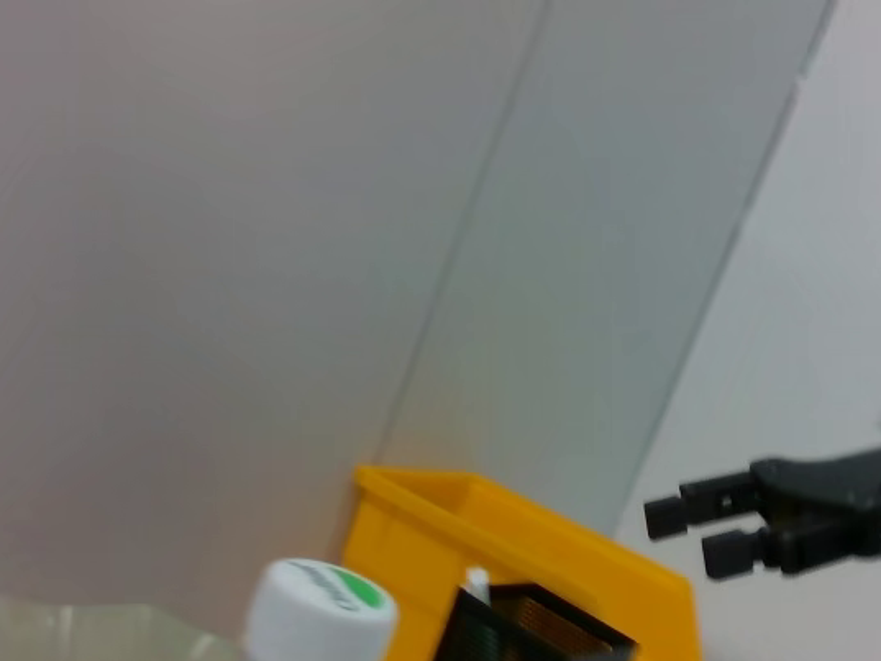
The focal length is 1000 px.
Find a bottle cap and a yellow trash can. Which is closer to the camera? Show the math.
Bottle cap: at (322, 622), depth ≈ 21.0 cm
Yellow trash can: at (427, 525), depth ≈ 59.9 cm
Depths: 21.0 < 59.9
Answer: bottle cap
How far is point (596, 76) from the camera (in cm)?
67.8
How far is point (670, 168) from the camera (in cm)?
80.3
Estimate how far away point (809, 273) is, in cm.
91.3
